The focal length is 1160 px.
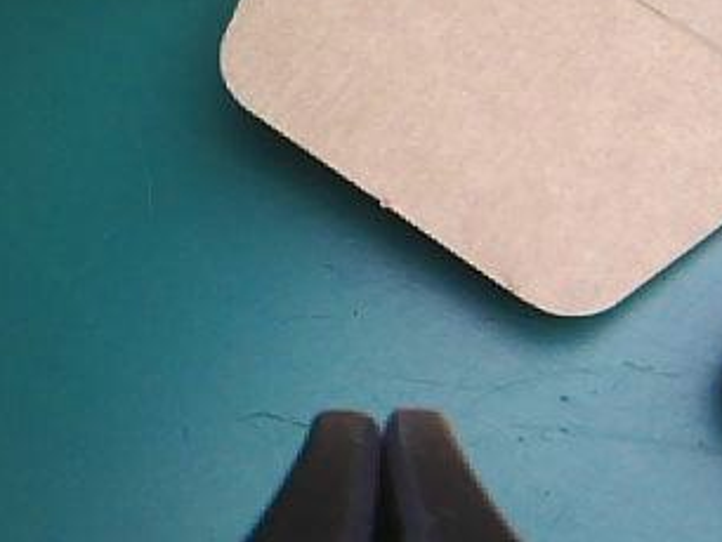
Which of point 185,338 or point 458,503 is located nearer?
point 458,503

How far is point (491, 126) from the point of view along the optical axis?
319 millimetres

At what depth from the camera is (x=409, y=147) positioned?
31.7 centimetres

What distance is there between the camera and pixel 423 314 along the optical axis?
12.49 inches

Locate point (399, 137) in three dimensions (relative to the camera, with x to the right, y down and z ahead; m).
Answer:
(0.011, -0.037, 0.317)

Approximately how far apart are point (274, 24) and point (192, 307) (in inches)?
3.26

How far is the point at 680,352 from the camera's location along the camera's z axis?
31.0cm

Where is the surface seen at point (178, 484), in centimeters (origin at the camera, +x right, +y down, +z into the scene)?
(-4.8, 5.5, 31.0)

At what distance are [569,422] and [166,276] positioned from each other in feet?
0.38

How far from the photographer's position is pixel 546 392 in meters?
0.31

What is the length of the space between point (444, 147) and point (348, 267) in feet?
0.14

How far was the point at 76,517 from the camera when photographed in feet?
1.02

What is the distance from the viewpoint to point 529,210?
0.31m

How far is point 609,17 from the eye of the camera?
330 millimetres

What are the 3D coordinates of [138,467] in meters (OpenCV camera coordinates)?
(-0.059, 0.051, 0.312)

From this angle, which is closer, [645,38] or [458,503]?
[458,503]

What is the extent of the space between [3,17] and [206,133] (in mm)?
75

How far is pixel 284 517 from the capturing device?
0.10m

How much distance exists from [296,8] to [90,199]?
80 millimetres

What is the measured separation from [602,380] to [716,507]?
4.1 centimetres
